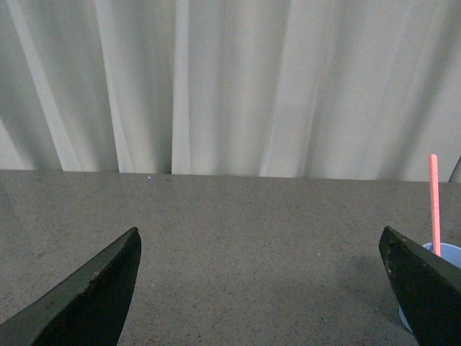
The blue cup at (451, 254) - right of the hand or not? yes
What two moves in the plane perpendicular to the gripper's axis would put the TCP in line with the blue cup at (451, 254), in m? right: 0.258 metres; down: 0.182 metres
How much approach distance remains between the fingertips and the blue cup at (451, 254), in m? approximately 0.173 metres
